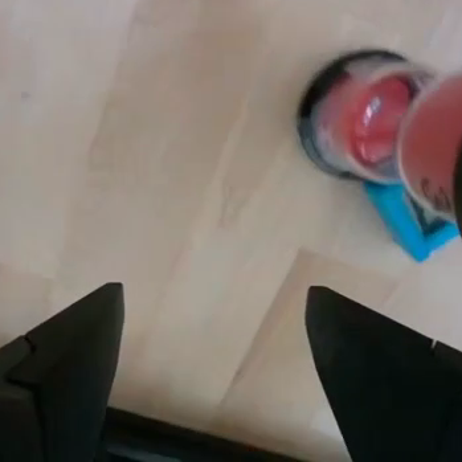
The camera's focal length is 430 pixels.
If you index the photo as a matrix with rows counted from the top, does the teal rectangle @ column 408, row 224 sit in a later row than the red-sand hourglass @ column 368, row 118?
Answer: yes
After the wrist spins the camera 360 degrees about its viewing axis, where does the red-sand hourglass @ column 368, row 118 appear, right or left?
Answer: right
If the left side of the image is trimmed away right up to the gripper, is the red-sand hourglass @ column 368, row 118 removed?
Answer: no
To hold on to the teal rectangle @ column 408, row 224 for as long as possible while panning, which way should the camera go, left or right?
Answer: right
